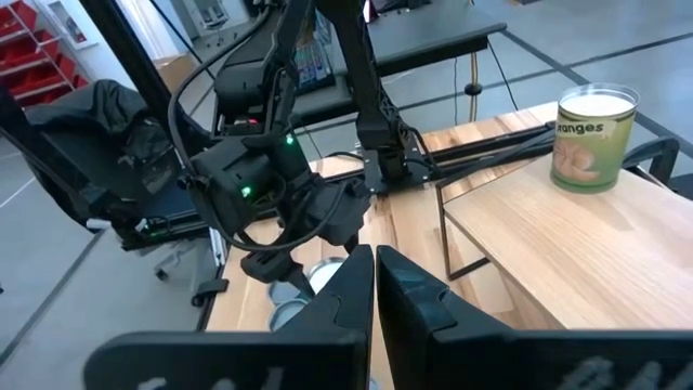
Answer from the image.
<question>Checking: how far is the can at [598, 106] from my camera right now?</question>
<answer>about 34.6 centimeters</answer>
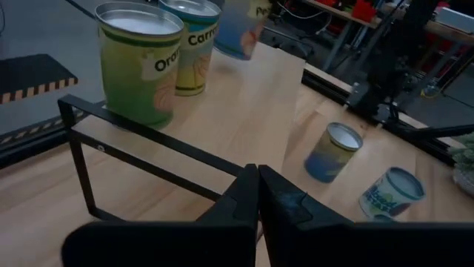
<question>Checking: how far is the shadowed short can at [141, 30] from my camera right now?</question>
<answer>about 18.7 centimeters</answer>
